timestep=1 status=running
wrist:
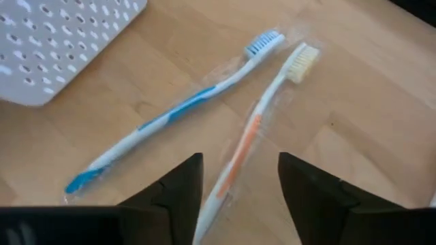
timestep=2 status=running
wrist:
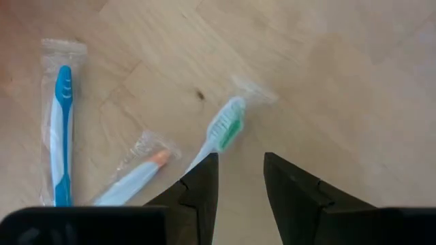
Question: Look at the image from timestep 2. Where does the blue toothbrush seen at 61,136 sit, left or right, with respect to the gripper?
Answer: My answer: left.

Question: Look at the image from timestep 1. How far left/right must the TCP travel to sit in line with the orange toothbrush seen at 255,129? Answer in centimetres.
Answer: I'd say 1.5 cm to the right.

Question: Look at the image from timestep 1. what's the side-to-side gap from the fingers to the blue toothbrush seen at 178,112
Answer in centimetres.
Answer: 4.0 cm to the left, roughly.

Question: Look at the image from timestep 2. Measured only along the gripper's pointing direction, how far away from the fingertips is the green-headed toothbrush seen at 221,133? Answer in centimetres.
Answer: The green-headed toothbrush seen at 221,133: 2.5 cm.

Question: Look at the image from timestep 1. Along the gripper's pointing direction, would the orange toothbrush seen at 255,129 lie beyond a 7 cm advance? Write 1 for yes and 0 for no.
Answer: 0

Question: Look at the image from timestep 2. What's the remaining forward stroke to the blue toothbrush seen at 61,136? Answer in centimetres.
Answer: 4.2 cm ahead.

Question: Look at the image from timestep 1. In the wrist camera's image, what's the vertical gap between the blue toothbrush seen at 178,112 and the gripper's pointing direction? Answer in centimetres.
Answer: Roughly 0.7 cm up.

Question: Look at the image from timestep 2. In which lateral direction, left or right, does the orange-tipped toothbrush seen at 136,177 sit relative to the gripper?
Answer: From what I can see, left.

